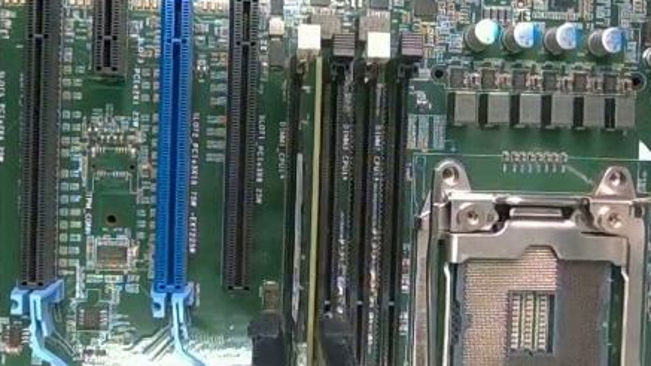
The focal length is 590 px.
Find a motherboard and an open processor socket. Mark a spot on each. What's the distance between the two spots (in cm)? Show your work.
Motherboard: pixel (127, 161), depth ≈ 18.4 cm
Open processor socket: pixel (528, 311), depth ≈ 18.9 cm
Difference in the image plane ≈ 13.8 cm
Depth difference = 18.9 - 18.4 = 0.5 cm
Straight-line distance = sqrt(difference in the image plane^2 + depth difference^2) = sqrt(13.8^2 + 0.5^2) = 13.8 cm
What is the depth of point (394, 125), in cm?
18.6
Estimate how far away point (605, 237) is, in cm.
18.5
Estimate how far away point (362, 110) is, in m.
0.185
